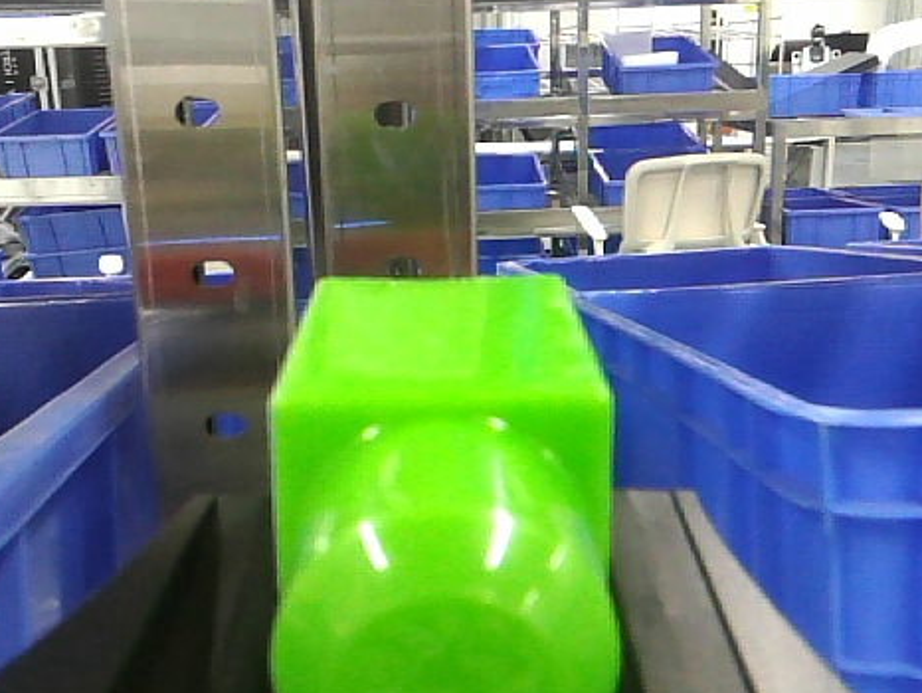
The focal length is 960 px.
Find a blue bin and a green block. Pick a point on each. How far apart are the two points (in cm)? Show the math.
Blue bin: at (845, 444), depth ≈ 26.9 cm
Green block: at (444, 444), depth ≈ 8.9 cm
Offset in the image plane ≈ 12.0 cm
Depth offset = 26.9 − 8.9 = 18.0 cm
Total distance = √(offset in the image plane² + depth offset²) = √(12.0² + 18.0²) = 21.6 cm
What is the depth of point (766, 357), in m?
0.69
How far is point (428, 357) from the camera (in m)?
0.10
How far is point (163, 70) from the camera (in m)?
0.27
